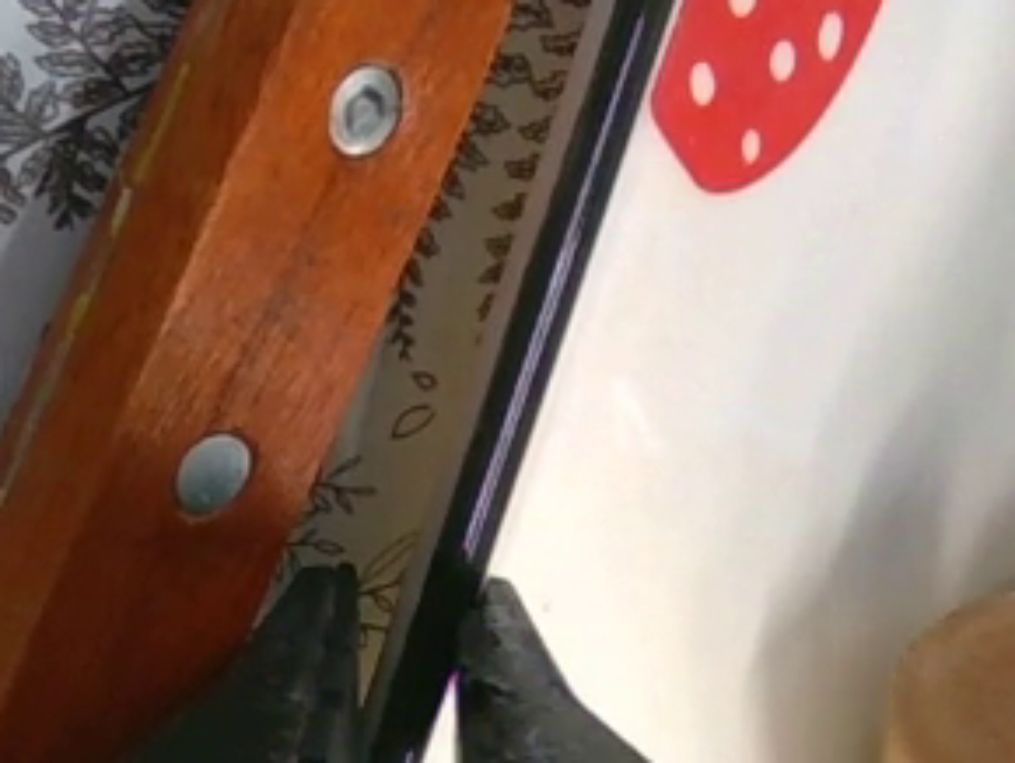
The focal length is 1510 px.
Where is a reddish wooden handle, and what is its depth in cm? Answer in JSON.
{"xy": [253, 239], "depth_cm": 11.5}
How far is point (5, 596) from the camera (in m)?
0.117
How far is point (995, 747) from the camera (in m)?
0.220
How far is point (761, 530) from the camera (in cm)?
20.0
